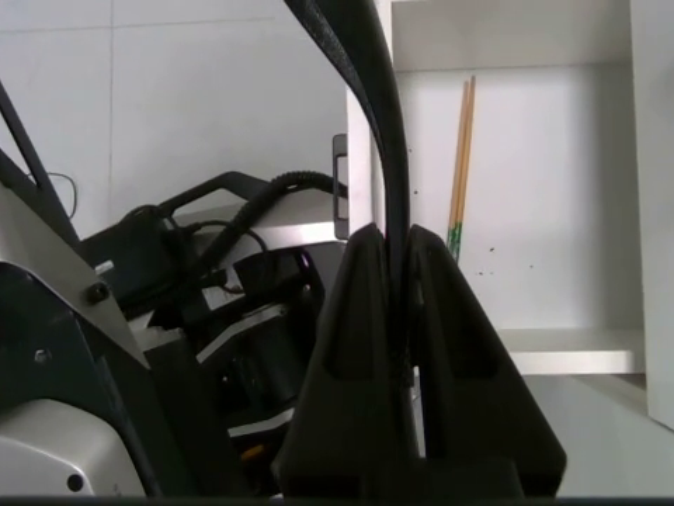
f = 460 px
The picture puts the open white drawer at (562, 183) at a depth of 0.483 m.
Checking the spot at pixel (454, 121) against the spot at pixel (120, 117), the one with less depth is the spot at pixel (454, 121).
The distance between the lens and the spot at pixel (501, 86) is 0.494 m.
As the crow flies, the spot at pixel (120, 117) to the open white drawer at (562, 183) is 0.920 m.
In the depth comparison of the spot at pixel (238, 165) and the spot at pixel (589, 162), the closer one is the spot at pixel (589, 162).
